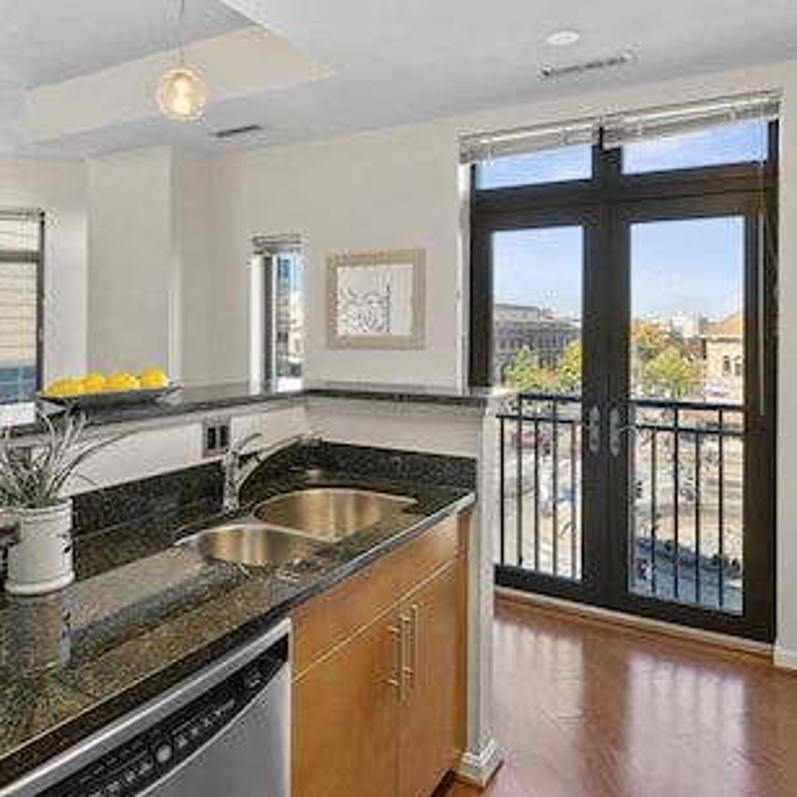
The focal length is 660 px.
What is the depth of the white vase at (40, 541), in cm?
127.7
